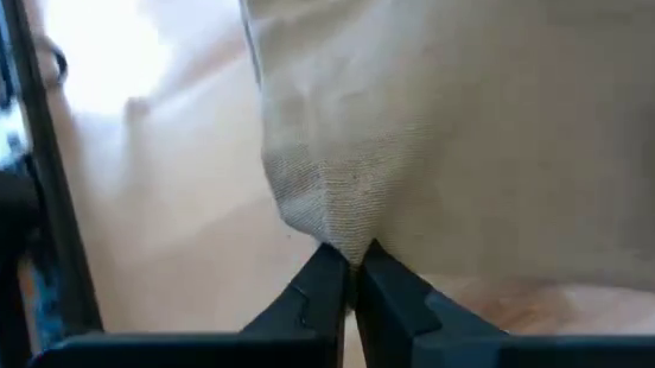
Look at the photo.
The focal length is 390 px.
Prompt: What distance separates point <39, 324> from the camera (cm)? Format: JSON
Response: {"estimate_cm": 22.2}

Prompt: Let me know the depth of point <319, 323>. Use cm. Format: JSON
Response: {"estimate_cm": 6.0}

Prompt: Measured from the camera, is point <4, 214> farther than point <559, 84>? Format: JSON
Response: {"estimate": true}

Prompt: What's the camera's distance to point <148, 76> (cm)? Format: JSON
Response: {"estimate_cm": 27.0}

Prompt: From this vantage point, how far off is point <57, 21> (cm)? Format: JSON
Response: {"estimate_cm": 30.9}

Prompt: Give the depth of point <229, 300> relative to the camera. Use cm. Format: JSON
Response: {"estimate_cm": 21.6}

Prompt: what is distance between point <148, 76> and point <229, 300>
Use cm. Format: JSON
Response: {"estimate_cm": 17.0}

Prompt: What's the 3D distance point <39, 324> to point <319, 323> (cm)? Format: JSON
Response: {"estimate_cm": 24.4}

